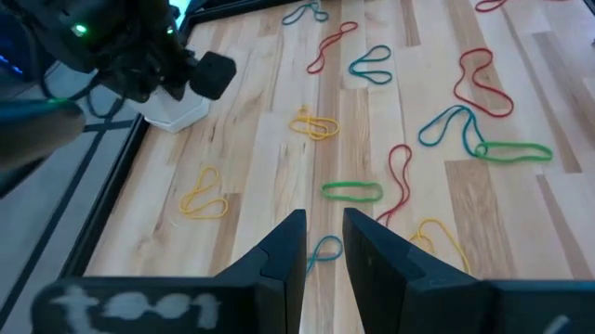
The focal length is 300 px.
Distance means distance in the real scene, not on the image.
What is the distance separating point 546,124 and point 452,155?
115mm

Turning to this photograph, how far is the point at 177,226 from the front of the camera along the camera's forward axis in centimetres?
42.2

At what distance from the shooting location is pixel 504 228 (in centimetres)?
31.0

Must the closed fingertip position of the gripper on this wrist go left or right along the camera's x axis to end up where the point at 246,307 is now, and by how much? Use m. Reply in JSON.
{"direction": "left", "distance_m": 0.016}

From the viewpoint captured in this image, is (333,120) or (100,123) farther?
(100,123)

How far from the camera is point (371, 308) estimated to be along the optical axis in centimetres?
7.8

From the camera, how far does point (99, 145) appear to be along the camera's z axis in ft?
6.41

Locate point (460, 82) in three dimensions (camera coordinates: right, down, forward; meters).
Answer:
(0.229, -0.125, 0.425)

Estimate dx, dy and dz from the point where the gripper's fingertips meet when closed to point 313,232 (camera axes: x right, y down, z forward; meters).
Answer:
(0.007, 0.057, 0.255)

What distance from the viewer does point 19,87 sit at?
2.63 m

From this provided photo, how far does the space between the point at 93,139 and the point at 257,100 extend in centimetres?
198.0

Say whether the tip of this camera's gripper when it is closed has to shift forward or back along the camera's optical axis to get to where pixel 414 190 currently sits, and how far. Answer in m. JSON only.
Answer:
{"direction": "forward", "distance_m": 0.249}

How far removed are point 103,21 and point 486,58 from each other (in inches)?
18.97

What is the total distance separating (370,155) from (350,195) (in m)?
0.06

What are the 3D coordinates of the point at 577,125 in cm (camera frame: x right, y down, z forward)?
(32.4, -5.2, 34.7)

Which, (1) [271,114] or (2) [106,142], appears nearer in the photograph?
(1) [271,114]

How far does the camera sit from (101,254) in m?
0.43

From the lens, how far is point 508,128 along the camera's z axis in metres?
0.37

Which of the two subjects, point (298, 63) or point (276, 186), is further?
point (298, 63)

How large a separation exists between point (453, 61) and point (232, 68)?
32.5 cm

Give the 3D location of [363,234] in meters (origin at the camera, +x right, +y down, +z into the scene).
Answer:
(0.017, 0.018, 0.083)

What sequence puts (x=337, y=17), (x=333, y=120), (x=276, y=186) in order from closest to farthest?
(x=276, y=186), (x=333, y=120), (x=337, y=17)

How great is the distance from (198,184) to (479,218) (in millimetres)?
370

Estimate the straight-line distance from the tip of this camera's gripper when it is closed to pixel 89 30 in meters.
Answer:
0.29

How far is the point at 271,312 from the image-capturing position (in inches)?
1.43

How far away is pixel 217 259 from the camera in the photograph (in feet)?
1.24

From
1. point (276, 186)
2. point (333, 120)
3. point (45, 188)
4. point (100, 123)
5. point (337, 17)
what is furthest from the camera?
point (100, 123)
